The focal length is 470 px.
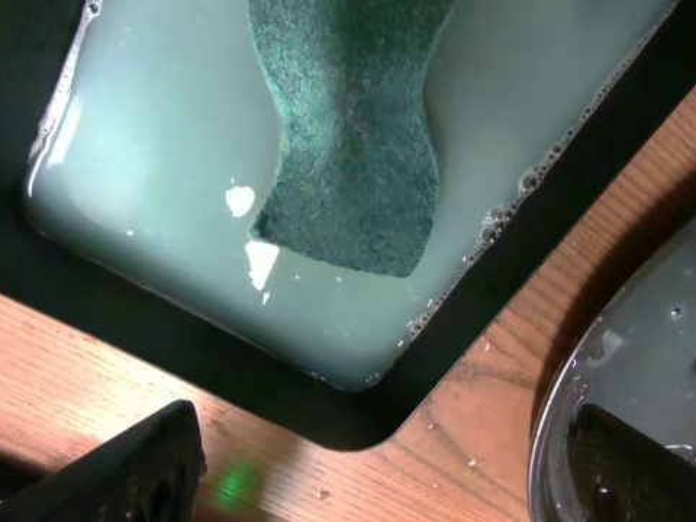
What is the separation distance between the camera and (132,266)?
0.22m

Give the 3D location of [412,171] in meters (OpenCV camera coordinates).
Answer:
(0.024, -0.033, 0.172)

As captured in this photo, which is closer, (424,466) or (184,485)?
(184,485)

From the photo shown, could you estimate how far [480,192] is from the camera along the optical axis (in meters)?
0.19

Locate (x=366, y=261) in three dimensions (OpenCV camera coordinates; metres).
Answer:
(0.007, 0.000, 0.183)

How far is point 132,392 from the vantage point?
252mm

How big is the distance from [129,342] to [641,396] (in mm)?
246

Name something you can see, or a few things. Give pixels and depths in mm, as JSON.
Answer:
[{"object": "black tray", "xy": [512, 264], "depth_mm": 184}, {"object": "green sponge", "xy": [351, 145], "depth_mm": 163}, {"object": "rectangular dark-rimmed tray", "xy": [5, 276], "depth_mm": 194}]

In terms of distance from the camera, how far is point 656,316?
210mm

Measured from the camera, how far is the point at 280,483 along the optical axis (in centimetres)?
27.4

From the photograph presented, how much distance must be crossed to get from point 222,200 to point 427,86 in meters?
0.10

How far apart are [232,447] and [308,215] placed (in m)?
0.16

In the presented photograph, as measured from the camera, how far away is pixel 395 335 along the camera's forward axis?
0.737ft

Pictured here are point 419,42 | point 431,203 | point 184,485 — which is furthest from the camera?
point 431,203

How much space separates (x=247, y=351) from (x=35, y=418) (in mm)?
131

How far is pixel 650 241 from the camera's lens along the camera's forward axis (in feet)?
0.66

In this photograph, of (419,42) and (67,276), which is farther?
(67,276)

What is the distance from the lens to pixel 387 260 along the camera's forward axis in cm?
18.2
